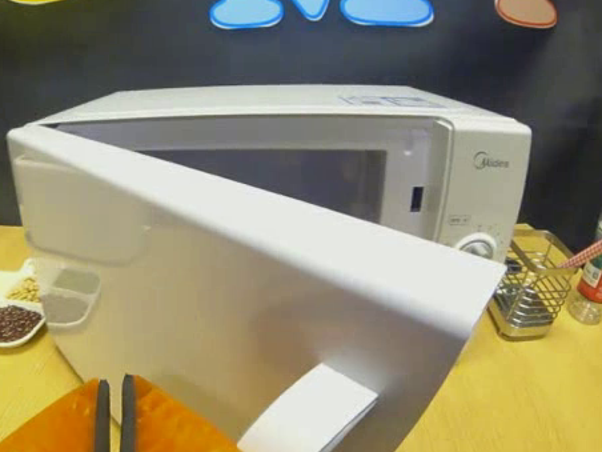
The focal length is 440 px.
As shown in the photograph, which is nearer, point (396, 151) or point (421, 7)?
point (396, 151)

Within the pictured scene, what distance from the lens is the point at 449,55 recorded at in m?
0.624

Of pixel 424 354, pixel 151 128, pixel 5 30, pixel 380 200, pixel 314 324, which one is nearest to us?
pixel 424 354

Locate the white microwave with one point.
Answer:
(322, 160)

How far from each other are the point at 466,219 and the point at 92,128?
0.283m

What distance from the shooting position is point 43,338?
0.389m

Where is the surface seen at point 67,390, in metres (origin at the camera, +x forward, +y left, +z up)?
(0.323, 0.193, -0.174)

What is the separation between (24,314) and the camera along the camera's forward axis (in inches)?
16.34

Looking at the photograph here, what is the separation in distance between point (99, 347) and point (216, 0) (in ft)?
1.927

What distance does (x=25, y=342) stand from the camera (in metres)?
0.375

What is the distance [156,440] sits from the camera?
10.1cm

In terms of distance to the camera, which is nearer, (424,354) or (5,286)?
(424,354)

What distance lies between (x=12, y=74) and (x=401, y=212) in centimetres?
66.0

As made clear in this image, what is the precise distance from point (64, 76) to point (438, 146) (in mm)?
597

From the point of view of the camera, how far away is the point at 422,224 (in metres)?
0.325

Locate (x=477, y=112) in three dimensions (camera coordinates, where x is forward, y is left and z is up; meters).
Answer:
(0.342, -0.160, 0.102)

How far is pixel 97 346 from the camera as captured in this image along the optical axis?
0.832ft

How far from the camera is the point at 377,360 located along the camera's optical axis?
116mm
